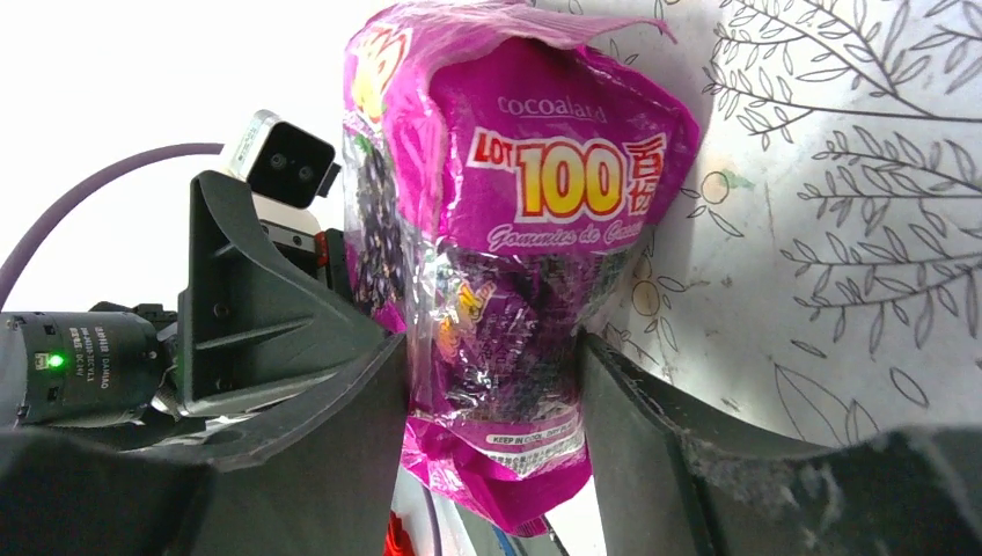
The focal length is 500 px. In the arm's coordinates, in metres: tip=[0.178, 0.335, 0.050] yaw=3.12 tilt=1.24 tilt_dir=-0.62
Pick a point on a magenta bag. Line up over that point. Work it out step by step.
Magenta bag: pixel (520, 145)
Spot straight below the gripper: (620, 322)
Error right in the image ≈ 0.029 m, after correcting for the viewing angle (in raw pixels, the point is left of the landing spot)
Error up in the image ≈ 0.059 m
Image right, in the arm's axes = (cos(yaw), sin(yaw)) = (cos(3.12), sin(3.12)) = (-1.000, 0.022)
Image up, in the arm's axes = (-sin(yaw), cos(yaw)) = (-0.022, -1.000)
Move = error right × image right + error up × image up = 0.029 × (-1.000, 0.022) + 0.059 × (-0.022, -1.000) = (-0.030, -0.058) m
Goal = tip + move = (0.178, 0.335) + (-0.030, -0.058) = (0.148, 0.277) m
Distance to move = √((-0.030)² + (-0.058)²) = 0.065 m
Lined up to begin with (within 0.02 m)? 0.065 ≥ 0.02, so no
